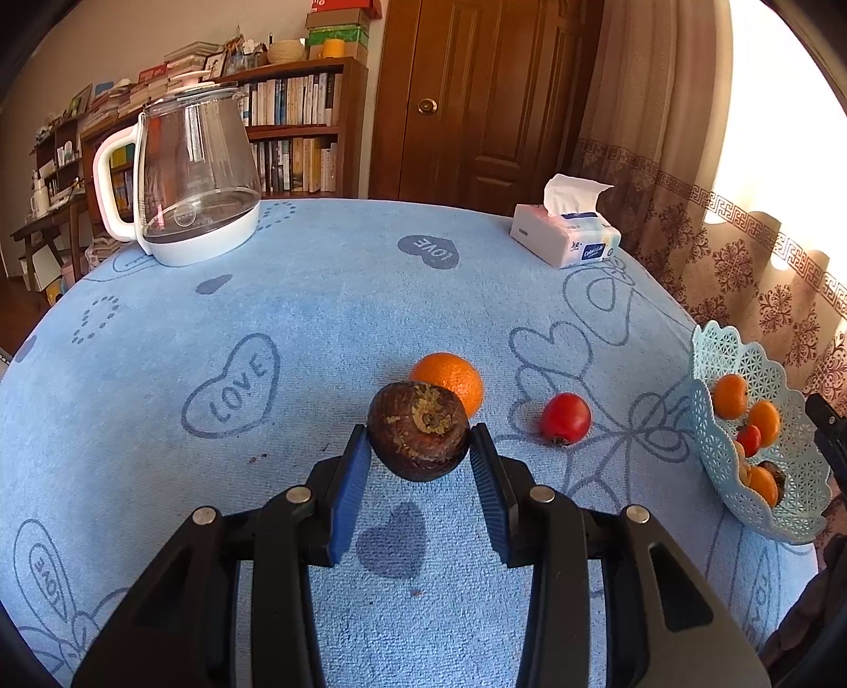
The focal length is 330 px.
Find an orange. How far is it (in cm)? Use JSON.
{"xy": [449, 378], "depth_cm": 15.7}
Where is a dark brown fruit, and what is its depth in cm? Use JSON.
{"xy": [419, 431], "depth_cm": 11.2}
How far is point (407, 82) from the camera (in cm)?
93.8
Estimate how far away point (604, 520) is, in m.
0.07
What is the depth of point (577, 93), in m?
0.88
